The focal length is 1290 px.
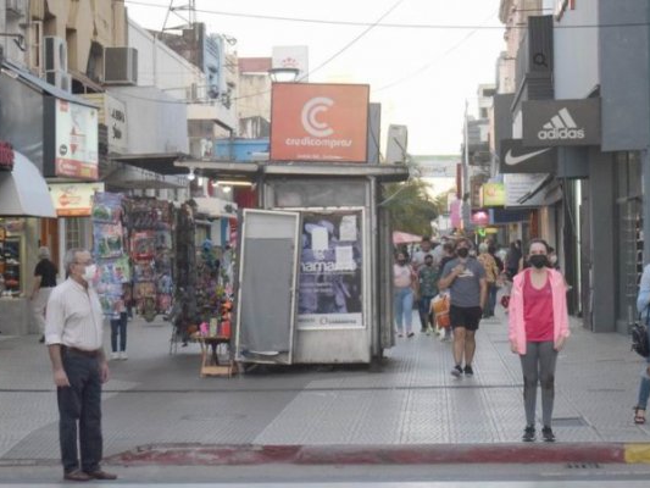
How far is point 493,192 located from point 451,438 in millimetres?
29343

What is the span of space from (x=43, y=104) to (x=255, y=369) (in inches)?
381

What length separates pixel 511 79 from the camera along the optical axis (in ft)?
190

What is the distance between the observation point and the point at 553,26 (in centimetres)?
2739

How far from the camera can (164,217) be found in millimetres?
20714

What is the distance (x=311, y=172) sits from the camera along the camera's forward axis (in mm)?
16831

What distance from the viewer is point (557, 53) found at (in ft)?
88.7

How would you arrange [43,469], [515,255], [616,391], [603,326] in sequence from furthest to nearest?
[515,255]
[603,326]
[616,391]
[43,469]

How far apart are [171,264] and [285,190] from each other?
3879 millimetres

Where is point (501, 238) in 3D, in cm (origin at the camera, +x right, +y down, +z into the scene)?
(971, -30, 7091)

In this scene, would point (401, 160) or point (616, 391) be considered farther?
point (401, 160)

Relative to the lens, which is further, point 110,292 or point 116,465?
point 110,292

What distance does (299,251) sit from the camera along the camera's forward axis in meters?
16.8

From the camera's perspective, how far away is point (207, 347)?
1839 centimetres

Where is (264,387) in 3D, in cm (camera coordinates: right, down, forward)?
(-76, 178, 1607)

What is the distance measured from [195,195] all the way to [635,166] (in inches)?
1147

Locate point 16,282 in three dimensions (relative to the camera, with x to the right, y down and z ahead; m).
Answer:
(-6.25, 0.78, 26.25)

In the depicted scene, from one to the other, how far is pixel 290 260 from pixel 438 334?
8.15 m

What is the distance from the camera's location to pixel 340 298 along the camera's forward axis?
17.1 m

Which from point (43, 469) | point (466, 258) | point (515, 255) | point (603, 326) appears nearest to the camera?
point (43, 469)

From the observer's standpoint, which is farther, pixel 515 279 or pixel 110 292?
pixel 110 292

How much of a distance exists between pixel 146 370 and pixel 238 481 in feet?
27.5

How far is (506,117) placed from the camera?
37.8 metres
